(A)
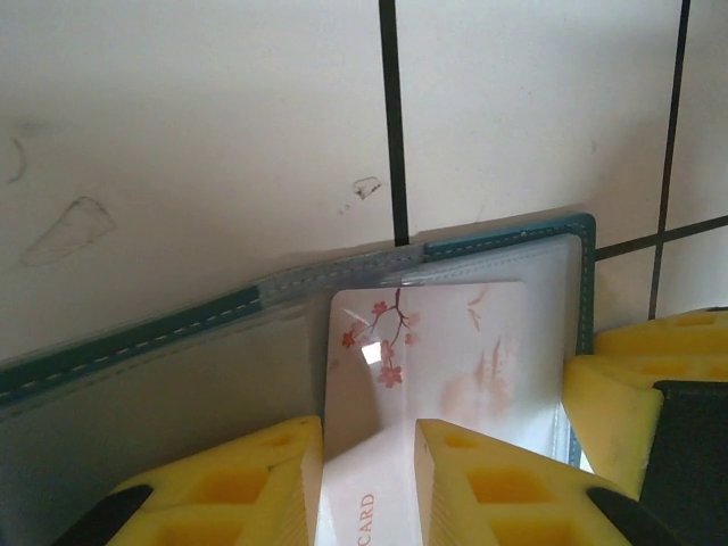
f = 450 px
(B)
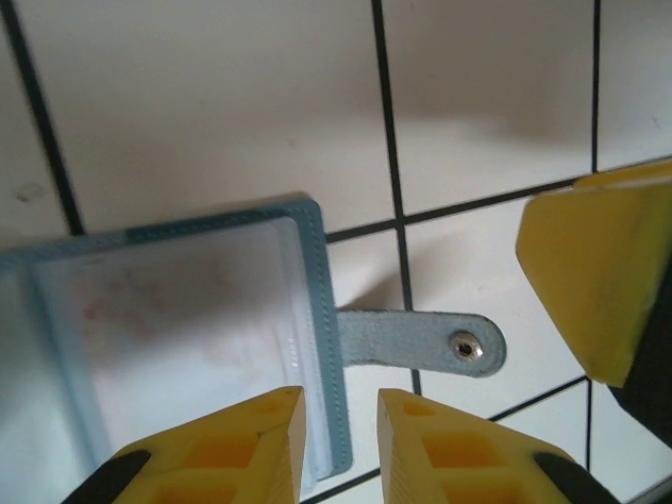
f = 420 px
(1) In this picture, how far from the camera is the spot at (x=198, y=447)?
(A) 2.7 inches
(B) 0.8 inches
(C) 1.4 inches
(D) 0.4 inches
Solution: A
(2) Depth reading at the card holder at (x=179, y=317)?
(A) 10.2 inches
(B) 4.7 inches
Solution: B
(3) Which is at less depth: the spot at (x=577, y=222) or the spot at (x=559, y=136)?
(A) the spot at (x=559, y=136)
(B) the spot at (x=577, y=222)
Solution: B
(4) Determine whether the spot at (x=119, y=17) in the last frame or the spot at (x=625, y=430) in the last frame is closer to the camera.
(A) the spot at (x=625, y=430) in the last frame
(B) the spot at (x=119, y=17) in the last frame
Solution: B
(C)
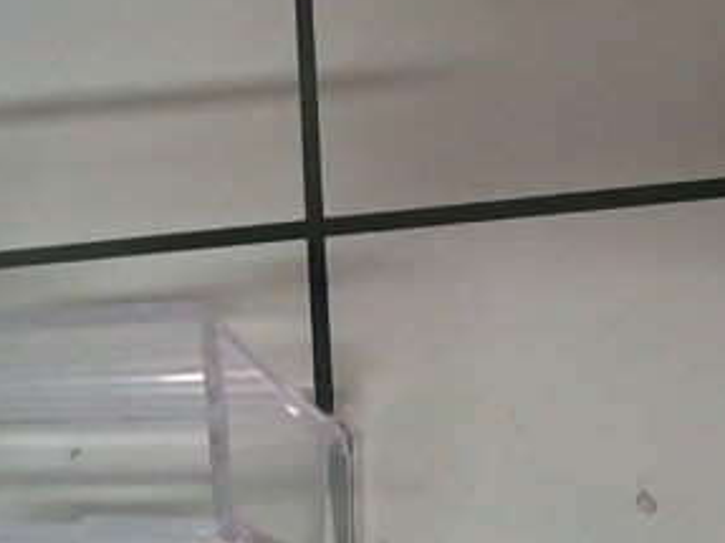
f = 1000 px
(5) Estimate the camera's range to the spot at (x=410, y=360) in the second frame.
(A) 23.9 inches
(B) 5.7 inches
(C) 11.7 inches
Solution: B
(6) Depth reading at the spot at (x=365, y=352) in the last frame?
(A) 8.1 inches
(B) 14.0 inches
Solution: A
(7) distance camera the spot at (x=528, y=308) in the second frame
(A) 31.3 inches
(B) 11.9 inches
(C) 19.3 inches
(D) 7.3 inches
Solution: D
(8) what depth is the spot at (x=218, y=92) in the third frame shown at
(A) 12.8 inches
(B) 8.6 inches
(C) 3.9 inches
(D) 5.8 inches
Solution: B
